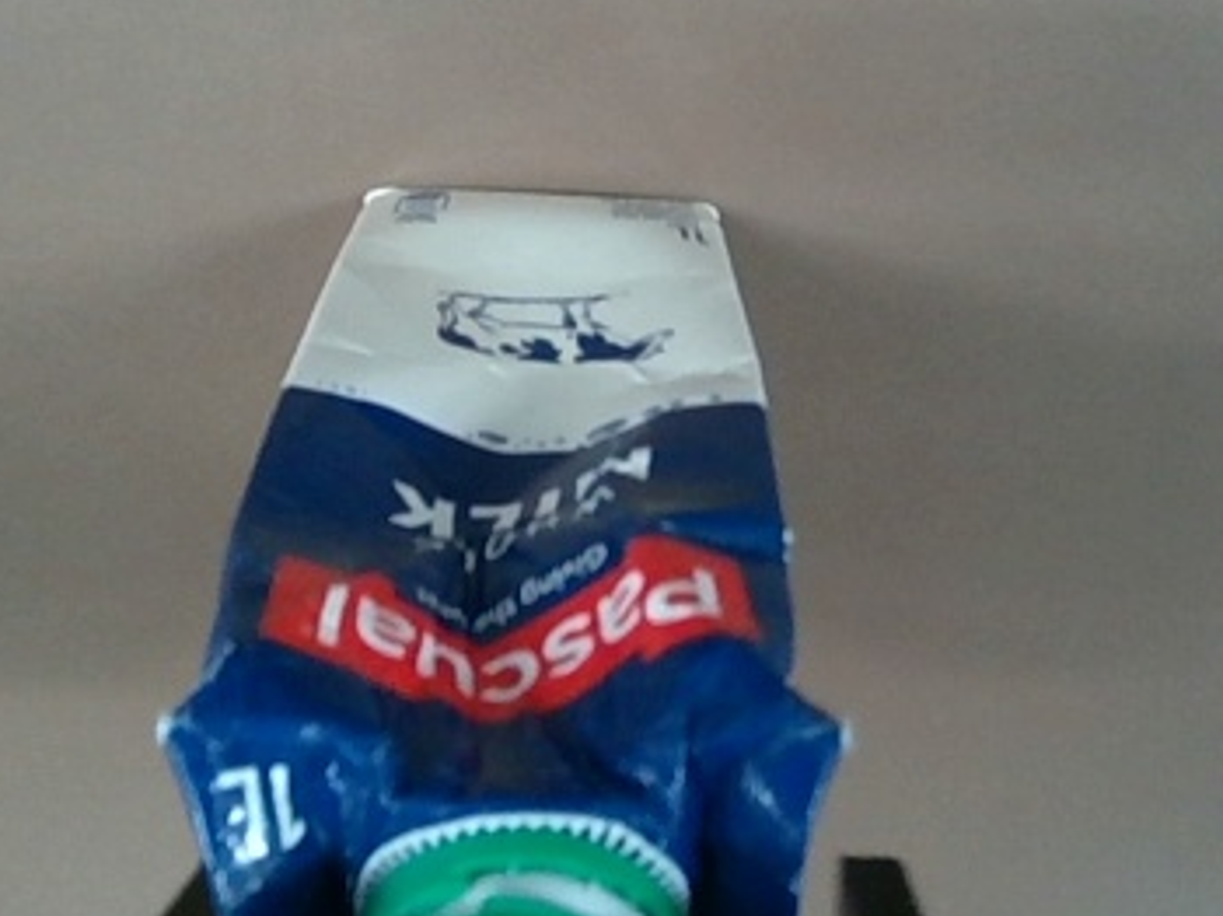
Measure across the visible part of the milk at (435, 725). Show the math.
Real size ≈ 5.9 cm
Edges: (165, 725), (836, 725)
Size in pixels = 836 − 165 = 671 px
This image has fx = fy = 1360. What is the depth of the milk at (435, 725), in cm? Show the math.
Depth = focal length × real size ÷ size in pixels = 1360 × 5.9 ÷ 671 = 12.0 cm
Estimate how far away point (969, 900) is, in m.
0.368
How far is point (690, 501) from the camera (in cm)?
15.7
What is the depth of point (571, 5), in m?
0.269
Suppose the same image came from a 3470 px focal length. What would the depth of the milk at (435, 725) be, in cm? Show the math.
Depth = focal length × real size ÷ size in pixels = 3470 × 5.9 ÷ 671 = 30.5 cm
